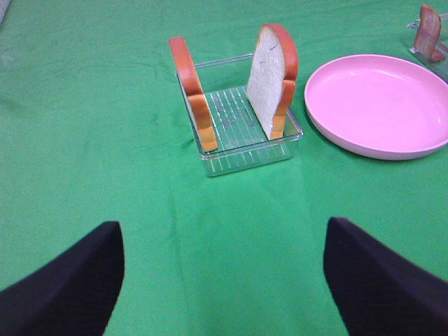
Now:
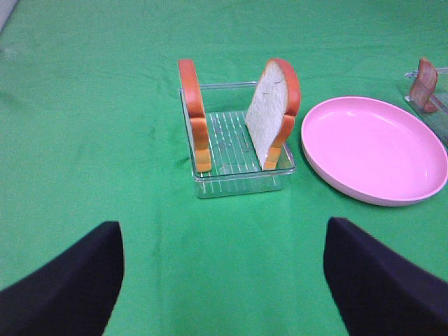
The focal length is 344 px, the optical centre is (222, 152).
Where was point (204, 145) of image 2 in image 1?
[207, 123]
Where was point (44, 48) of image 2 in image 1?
[38, 51]
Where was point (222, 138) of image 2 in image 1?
[226, 116]
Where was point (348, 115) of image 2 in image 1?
[352, 75]
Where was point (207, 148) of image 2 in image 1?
[210, 126]
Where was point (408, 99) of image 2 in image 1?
[413, 51]
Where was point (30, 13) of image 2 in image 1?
[21, 19]
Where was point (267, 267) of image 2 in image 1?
[284, 235]
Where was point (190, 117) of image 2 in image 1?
[188, 95]
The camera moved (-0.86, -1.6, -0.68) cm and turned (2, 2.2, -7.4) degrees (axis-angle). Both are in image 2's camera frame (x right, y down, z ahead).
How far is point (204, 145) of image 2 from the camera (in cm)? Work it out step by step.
In image 1: (207, 123)
Lens distortion: small
Without the rotation = (207, 123) rotated by (-2, -2.2, 7.4) degrees = (197, 132)
Disparity in y = 132 - 145 = -13 px
Pixels from centre = 132 - 152 = -20 px
Depth = (focal length * move down - pixels from centre * move ahead) / disparity = (344 * (-1.6) - (-20) * (-0.68)) / (-13) = (-550.4 - 13.6) / (-13) = -564 / (-13) = 43.4 cm
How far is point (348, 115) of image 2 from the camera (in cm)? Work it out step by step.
In image 1: (352, 75)
Lens distortion: small
Without the rotation = (352, 75) rotated by (-2, -2.2, 7.4) degrees = (344, 105)
Disparity in y = 105 - 115 = -10 px
Pixels from centre = 105 - 152 = -47 px
Depth = (focal length * move down - pixels from centre * move ahead) / disparity = (344 * (-1.6) - (-47) * (-0.68)) / (-10) = (-550.4 - 31.96) / (-10) = -582.36 / (-10) = 58.2 cm
